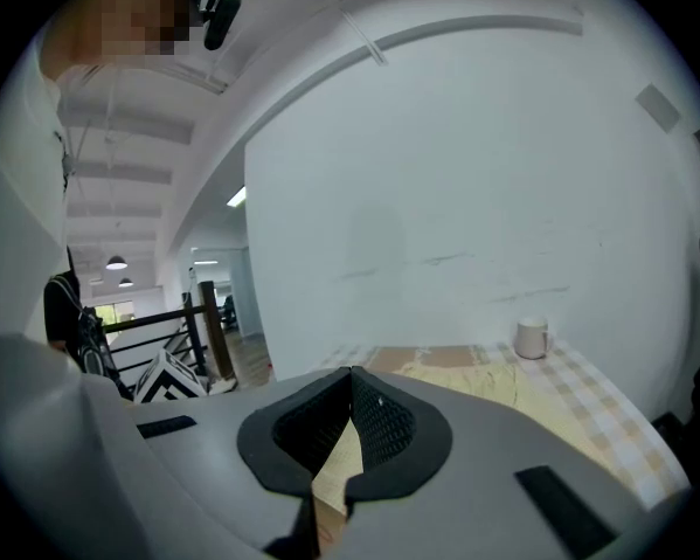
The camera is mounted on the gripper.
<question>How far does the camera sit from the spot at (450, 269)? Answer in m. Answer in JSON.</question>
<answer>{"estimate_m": 0.506}</answer>
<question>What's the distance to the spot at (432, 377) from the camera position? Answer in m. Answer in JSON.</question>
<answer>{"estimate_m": 0.388}</answer>
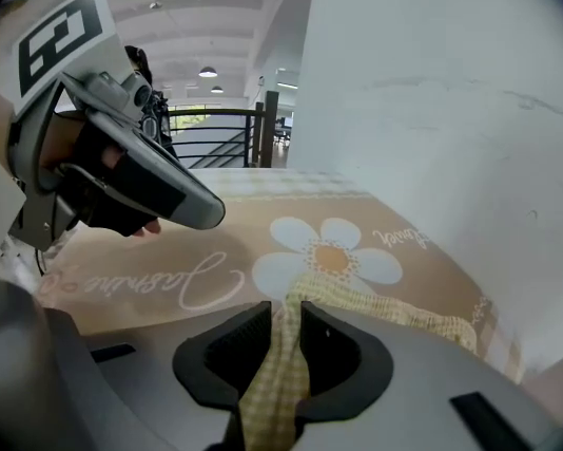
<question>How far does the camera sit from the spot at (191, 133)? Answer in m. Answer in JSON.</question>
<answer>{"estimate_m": 1.956}</answer>
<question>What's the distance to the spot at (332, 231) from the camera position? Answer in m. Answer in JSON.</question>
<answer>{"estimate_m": 0.222}</answer>
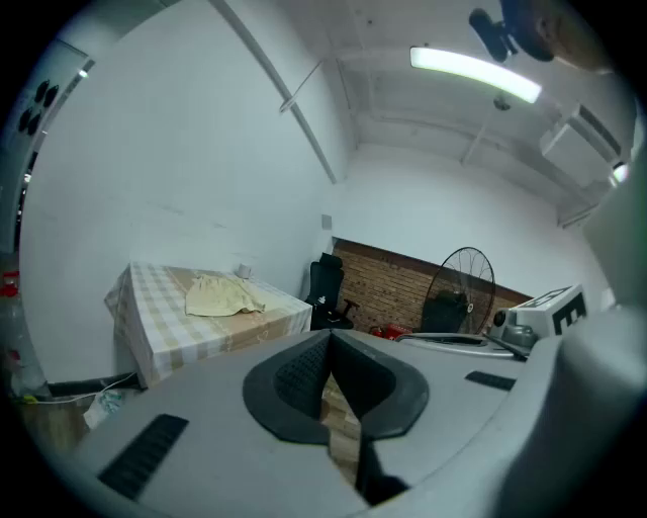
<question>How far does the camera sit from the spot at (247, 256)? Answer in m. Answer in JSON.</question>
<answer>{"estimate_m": 1.082}</answer>
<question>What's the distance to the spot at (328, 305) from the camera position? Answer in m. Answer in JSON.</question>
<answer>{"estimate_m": 1.967}</answer>
